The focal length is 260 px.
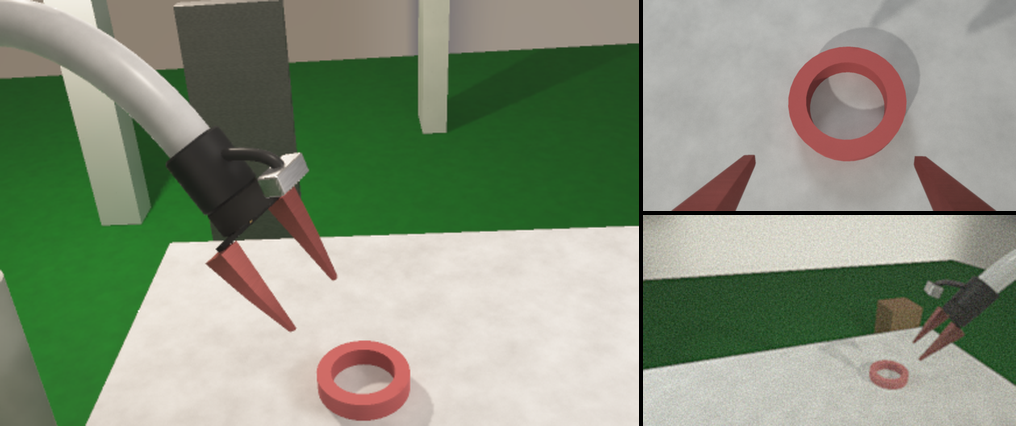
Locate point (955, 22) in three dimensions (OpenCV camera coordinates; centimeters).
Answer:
(13.6, -9.0, 28.2)

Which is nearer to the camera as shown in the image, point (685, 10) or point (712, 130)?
point (712, 130)

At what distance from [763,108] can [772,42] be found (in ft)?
0.25

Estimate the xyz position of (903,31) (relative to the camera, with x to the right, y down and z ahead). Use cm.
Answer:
(8.1, -8.2, 28.5)

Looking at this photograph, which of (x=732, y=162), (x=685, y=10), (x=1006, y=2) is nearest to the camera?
(x=732, y=162)

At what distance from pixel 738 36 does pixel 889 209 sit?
9.66 inches

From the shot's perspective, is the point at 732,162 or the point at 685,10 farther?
the point at 685,10

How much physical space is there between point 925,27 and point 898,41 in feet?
0.11

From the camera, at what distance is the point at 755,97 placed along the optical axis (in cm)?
27.8

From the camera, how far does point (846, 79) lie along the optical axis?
275mm

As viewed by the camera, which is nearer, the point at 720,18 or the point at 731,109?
the point at 731,109

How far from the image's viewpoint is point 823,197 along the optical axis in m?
0.24

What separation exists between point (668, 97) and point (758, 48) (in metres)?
0.11

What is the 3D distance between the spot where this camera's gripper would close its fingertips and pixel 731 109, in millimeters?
165

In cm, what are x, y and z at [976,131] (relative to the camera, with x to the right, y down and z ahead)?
(14.0, 2.5, 24.8)

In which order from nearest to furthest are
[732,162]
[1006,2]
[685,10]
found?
[732,162] → [1006,2] → [685,10]

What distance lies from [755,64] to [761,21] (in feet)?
0.18

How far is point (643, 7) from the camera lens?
0.33 metres

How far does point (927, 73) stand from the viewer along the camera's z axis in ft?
0.88

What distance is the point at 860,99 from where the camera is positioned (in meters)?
0.27

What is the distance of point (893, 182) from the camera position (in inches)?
9.50

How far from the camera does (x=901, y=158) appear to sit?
0.25 meters

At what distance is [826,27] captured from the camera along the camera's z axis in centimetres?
29.5

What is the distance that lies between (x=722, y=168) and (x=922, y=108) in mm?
208

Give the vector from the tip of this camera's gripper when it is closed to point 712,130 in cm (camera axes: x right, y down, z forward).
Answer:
(-12.6, -0.6, 11.8)

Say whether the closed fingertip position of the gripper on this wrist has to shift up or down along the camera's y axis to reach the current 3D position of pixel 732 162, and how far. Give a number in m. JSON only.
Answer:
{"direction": "down", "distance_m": 0.025}

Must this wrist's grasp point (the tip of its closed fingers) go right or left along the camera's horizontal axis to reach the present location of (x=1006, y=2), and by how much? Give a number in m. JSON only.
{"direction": "right", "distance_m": 0.189}
